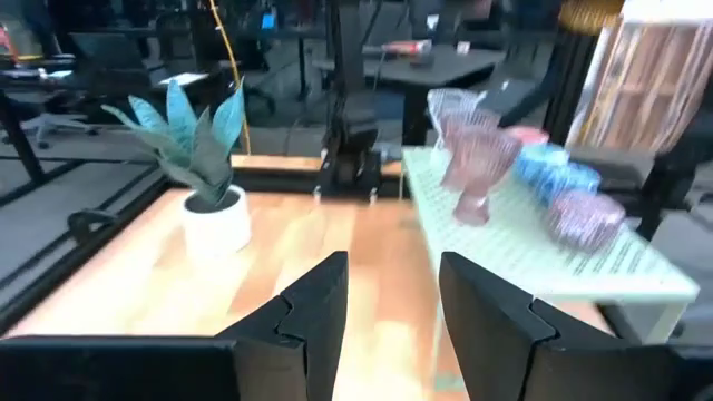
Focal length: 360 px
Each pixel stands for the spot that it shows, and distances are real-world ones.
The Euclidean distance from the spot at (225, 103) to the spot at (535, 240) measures 434 mm.
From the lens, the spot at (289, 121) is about 3666 mm away.
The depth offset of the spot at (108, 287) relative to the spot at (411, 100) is -554 mm.
